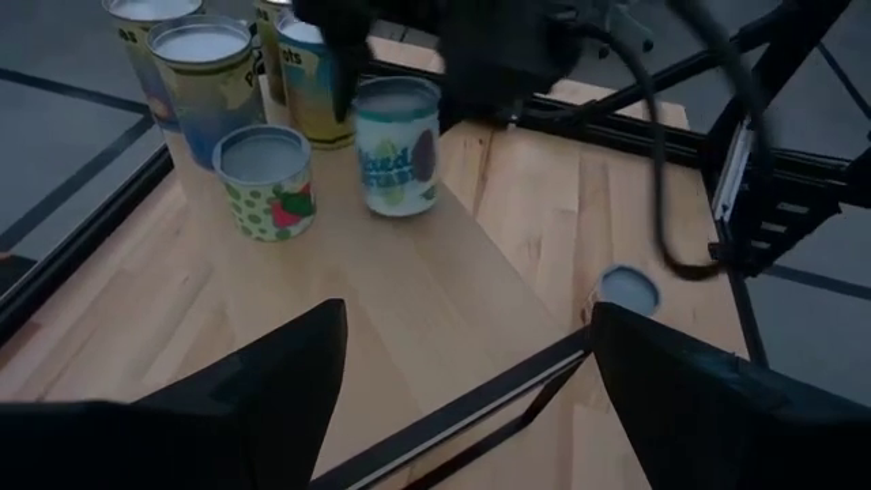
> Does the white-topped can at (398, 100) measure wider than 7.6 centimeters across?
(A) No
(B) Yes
(A)
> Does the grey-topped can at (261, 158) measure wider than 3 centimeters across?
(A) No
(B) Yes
(B)
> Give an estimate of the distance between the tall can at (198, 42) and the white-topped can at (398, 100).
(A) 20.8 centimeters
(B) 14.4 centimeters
(B)
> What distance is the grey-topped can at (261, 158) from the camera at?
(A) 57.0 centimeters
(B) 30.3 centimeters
(B)
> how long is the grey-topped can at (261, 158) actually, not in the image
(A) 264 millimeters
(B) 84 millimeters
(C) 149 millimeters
(B)
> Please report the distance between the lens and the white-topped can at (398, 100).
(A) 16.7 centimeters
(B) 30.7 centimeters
(B)
